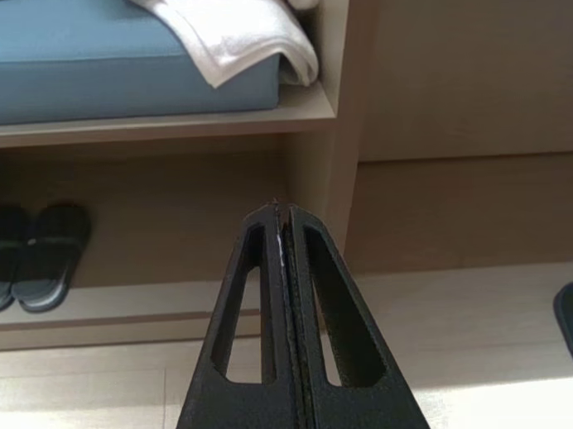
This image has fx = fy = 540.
How far is the surface at (14,25) from where the picture was taken? No need to be exact.
Answer: 68 cm
How far from the camera would you say the surface at (554,147) is? No need to be exact.
Answer: 144 cm
How far is the surface at (568,73) from the surface at (423,277)? No need to be exact.
Answer: 63 cm
Which is farther away in this picture, the surface at (568,73) or the surface at (223,99)?
Answer: the surface at (568,73)
Given the surface at (423,277) and the surface at (528,118), return the one closer to the camera.
Answer: the surface at (423,277)
Along the viewing direction, how far away is the surface at (462,301)? No need to be exact.
Answer: 104 cm
The surface at (14,25) and the surface at (223,99): distance? No need to be exact.
Answer: 29 cm
Distance between the surface at (528,118) and the surface at (462,301) please
No need to be exact.
Answer: 58 cm
